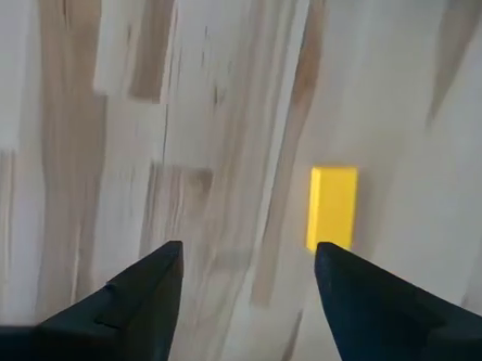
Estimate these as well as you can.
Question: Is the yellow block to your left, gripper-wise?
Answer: no

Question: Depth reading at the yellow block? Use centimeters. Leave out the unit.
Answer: 24.6

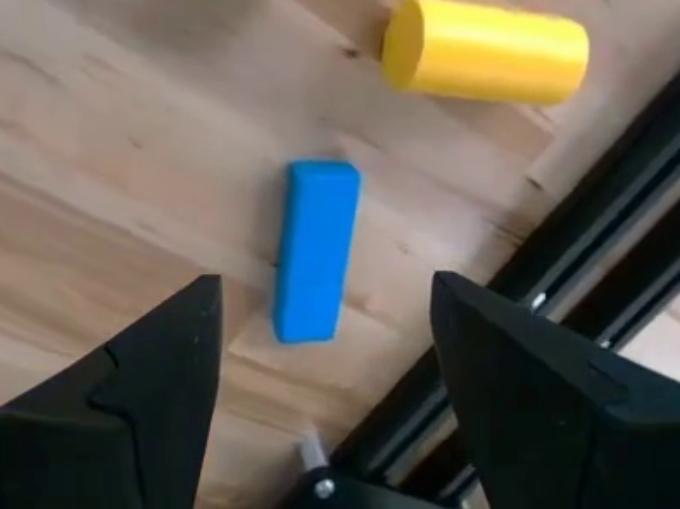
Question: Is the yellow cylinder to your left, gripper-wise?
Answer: no

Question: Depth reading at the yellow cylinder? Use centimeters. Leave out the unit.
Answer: 17.6

